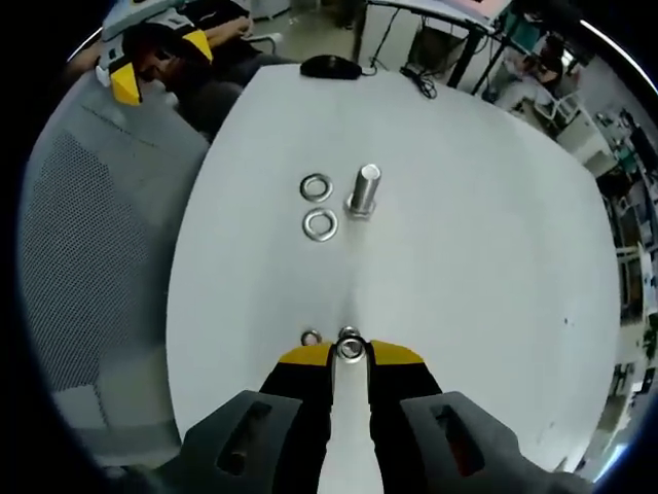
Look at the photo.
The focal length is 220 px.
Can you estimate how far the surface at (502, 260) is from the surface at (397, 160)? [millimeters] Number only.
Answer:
192
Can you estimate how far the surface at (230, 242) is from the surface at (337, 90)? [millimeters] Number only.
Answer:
293
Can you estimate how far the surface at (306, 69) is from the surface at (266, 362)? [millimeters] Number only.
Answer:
449
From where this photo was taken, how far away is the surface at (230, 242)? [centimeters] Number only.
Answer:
21.1
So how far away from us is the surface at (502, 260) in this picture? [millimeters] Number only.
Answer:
233
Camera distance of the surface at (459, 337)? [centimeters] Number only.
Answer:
20.1
